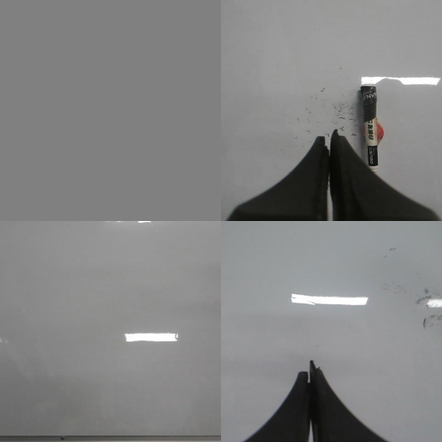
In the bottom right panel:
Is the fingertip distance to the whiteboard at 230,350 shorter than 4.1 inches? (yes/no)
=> no
